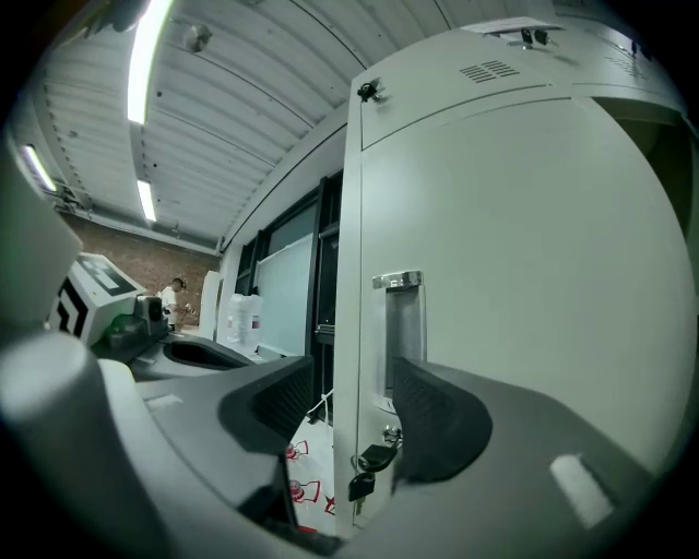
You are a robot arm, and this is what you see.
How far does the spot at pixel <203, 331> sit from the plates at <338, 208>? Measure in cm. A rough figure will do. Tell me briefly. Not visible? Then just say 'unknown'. unknown
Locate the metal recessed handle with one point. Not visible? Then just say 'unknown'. <399, 326>
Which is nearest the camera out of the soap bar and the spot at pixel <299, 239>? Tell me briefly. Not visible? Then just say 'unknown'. unknown
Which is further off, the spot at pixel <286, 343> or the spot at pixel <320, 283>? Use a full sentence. Out of the spot at pixel <286, 343> and the spot at pixel <320, 283>, the one further from the camera is the spot at pixel <286, 343>.
